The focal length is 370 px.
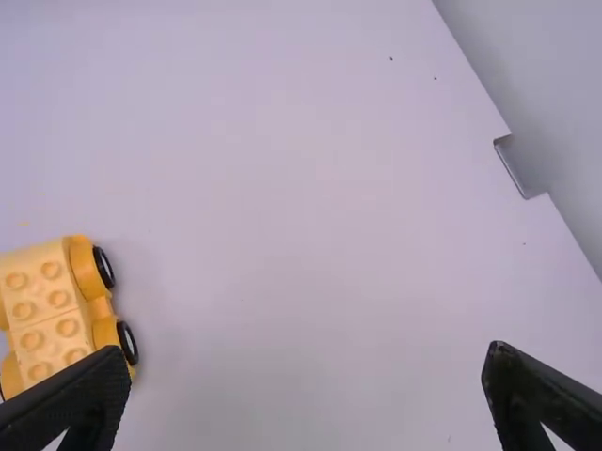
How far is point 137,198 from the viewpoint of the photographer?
255 millimetres

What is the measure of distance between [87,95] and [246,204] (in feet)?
0.467

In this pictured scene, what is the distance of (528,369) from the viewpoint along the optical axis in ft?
0.250

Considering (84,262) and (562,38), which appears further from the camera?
(562,38)

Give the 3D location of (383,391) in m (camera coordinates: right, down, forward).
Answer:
(0.056, 0.111, 0.253)

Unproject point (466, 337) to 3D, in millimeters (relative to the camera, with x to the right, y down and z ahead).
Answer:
(126, 83, 281)

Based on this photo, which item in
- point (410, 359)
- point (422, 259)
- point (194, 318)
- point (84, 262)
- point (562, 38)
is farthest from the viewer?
point (562, 38)

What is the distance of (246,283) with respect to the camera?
255mm

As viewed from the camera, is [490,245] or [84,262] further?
[490,245]

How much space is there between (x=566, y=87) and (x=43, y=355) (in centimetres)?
44.0

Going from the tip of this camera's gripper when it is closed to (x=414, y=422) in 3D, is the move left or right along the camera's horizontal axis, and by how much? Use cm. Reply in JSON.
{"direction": "right", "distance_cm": 7.6}

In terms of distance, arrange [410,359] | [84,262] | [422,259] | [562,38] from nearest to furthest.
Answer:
[84,262], [410,359], [422,259], [562,38]

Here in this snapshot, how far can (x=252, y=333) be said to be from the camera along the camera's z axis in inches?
9.65

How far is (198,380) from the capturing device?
0.228 metres

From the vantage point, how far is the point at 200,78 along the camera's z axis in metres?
0.297

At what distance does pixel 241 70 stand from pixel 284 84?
0.123ft

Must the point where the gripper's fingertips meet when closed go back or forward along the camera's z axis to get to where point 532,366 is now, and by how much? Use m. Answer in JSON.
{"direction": "back", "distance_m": 0.019}

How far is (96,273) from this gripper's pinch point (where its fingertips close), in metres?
0.160

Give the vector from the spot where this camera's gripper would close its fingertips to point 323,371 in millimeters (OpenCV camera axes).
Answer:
(13, 61, 153)

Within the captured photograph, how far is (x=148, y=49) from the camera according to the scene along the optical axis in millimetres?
294

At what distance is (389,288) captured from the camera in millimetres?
279

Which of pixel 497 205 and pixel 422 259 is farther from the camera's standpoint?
pixel 497 205

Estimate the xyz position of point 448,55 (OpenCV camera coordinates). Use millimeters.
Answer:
(151, -180, 377)

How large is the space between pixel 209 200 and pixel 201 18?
170 mm

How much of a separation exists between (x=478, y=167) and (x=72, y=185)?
0.332m

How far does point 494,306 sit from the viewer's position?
29.6cm

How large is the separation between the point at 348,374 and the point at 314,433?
1.69 inches
